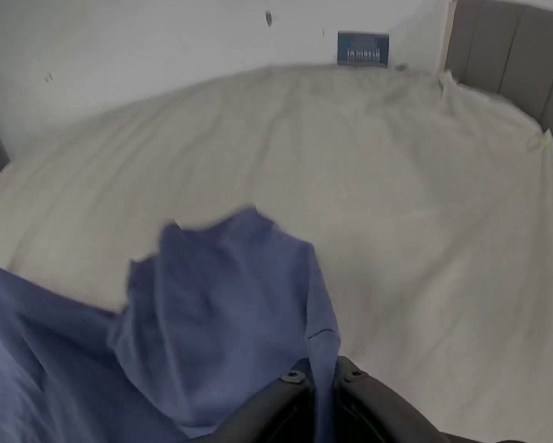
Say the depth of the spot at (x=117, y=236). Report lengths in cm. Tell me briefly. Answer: The depth is 29.4 cm.
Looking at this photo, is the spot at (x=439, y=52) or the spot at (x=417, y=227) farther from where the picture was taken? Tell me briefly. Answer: The spot at (x=439, y=52).
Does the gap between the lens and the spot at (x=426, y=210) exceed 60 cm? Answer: No
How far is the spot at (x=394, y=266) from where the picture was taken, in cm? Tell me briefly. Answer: Roughly 20.8 cm from the viewpoint.
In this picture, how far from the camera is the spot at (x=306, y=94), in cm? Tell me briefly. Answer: 51.5 cm or so.
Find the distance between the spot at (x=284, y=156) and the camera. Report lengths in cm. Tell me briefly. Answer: Around 34.6 cm.
